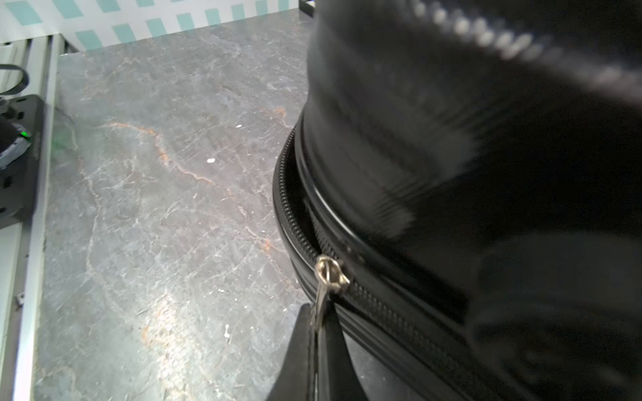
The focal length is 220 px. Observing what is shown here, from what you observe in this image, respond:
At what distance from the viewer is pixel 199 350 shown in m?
0.16

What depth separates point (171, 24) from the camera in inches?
17.47

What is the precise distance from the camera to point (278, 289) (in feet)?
0.61

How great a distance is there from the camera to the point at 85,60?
1.216ft

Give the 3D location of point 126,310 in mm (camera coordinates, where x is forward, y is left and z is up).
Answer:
(172, 145, -83)

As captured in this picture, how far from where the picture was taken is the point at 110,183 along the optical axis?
237mm

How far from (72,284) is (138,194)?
0.282ft

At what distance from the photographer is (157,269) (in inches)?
7.51

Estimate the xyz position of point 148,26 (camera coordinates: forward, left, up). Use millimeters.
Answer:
(434, 324, 303)

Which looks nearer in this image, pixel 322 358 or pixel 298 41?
pixel 322 358

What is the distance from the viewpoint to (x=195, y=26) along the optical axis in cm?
45.8

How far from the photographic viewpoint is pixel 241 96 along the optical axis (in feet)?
1.08

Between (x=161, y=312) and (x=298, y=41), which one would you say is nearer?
(x=161, y=312)

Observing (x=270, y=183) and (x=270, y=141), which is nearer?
(x=270, y=183)

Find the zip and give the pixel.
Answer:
[302,239]

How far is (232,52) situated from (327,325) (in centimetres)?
45.3

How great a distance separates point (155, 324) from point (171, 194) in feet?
0.38

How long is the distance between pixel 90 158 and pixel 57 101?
5.58 inches
